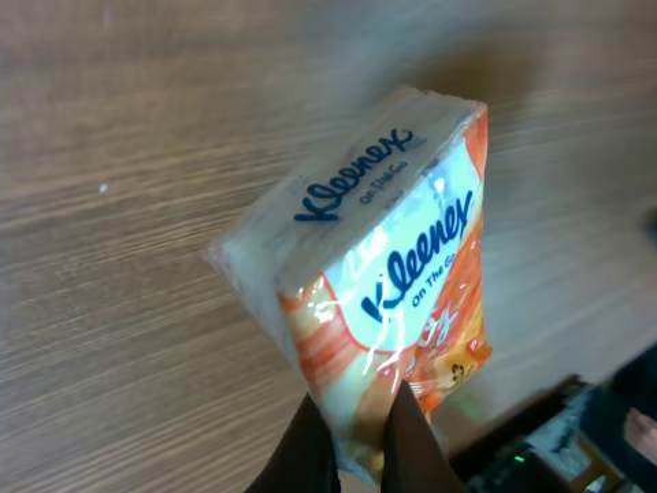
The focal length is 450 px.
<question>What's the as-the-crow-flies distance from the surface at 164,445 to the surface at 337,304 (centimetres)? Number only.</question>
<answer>22.9</answer>
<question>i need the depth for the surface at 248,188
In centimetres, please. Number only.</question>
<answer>20.5</answer>
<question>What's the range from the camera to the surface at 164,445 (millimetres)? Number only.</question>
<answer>250</answer>
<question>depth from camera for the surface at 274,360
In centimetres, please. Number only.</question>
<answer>26.1</answer>
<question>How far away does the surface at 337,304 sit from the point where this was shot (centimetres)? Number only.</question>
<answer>6.5</answer>
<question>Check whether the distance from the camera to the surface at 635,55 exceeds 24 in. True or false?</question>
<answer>false</answer>
